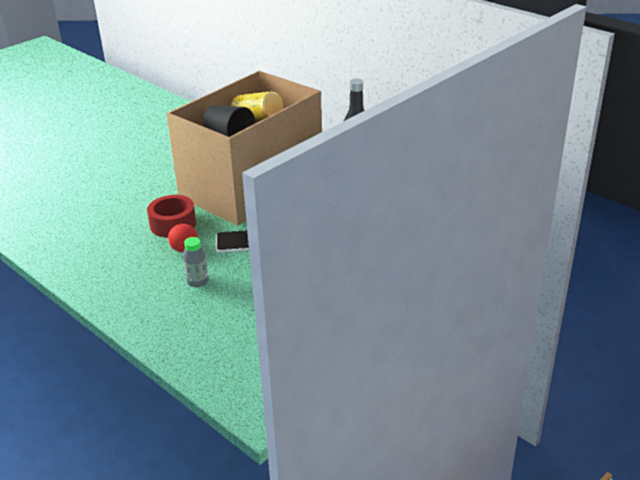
[INFO] closer to camera (the spot at 78,365 vs the bottle near 195,263): the bottle near 195,263
[INFO] distance the bottle near 195,263 to the cup near 221,117: 0.37 m
[INFO] the cup near 221,117 camera distance: 1.84 m
[INFO] the can near 260,104 distance from viewpoint: 1.88 m
